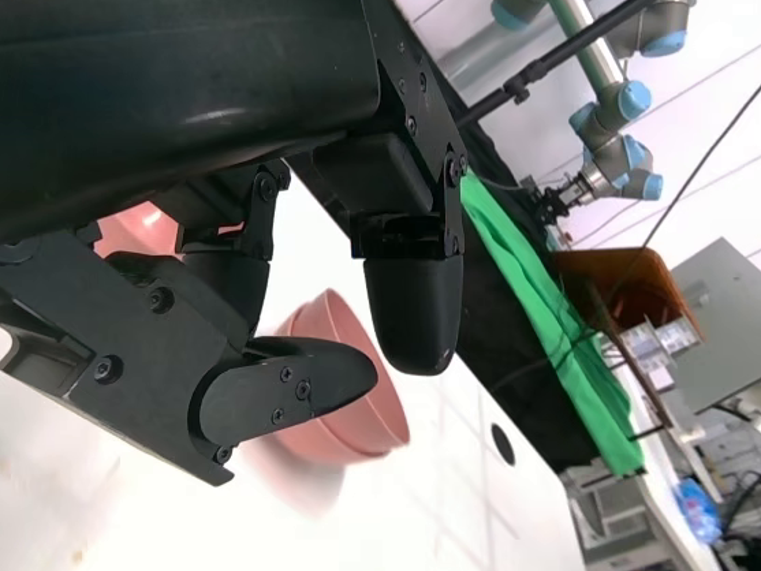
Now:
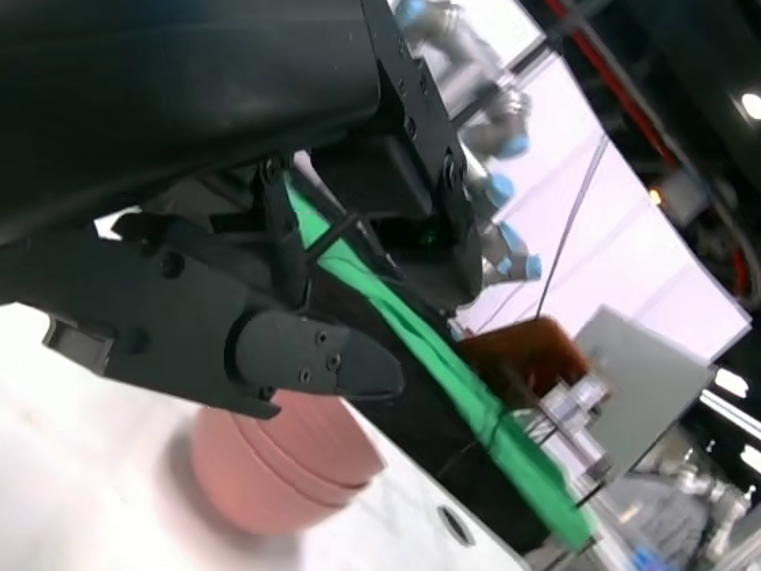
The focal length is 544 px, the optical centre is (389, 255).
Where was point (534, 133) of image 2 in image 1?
[697, 27]
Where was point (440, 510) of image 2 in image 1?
[492, 427]
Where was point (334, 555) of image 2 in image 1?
[377, 473]
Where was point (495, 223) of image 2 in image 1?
[620, 135]
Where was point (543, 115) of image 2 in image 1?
[713, 6]
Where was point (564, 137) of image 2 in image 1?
[733, 36]
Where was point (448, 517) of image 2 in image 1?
[499, 434]
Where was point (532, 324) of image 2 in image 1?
[633, 254]
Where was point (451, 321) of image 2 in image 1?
[550, 227]
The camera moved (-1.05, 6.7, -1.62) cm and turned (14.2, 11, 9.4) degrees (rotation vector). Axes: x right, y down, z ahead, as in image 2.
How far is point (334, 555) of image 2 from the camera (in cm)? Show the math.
In image 1: (377, 473)
Lens distortion: small
With the camera's turn undone = (377, 473) rotated by (-14.2, -11, -9.4) degrees = (316, 665)
Parallax in y = 665 − 555 = 110 px
Pixels from centre = 665 − 255 = 410 px
Depth = (focal length × move down − pixels from centre × move ahead) / parallax = (544 × 6.7 − 410 × (-1.62)) / 110 = (3644.8 − (-664.2)) / 110 = 4309 / 110 = 39.2 cm
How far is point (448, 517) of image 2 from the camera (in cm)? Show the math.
In image 1: (499, 434)
Lens distortion: small
With the camera's turn undone = (499, 434) rotated by (-14.2, -11, -9.4) degrees = (441, 578)
Parallax in y = 578 − 517 = 61 px
Pixels from centre = 578 − 255 = 323 px
Depth = (focal length × move down − pixels from centre × move ahead) / parallax = (544 × 6.7 − 323 × (-1.62)) / 61 = (3644.8 − (-523.26)) / 61 = 4168.06 / 61 = 68.3 cm
